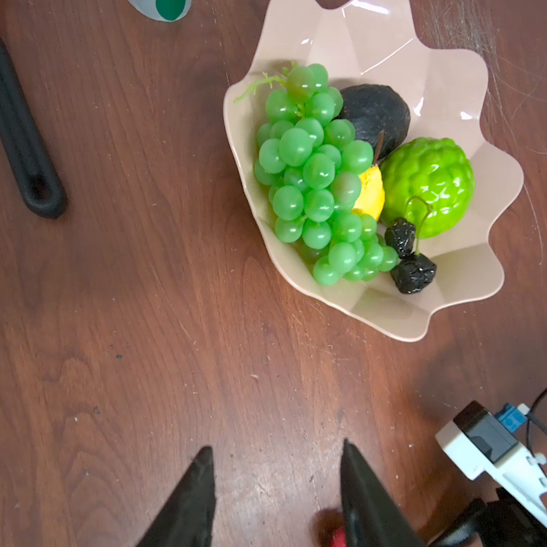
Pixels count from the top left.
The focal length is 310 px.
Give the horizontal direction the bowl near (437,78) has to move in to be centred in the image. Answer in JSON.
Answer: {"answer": "left"}
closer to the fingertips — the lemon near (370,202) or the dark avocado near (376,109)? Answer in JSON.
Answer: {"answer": "lemon"}
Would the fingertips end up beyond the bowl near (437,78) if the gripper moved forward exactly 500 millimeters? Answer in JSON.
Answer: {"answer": true}
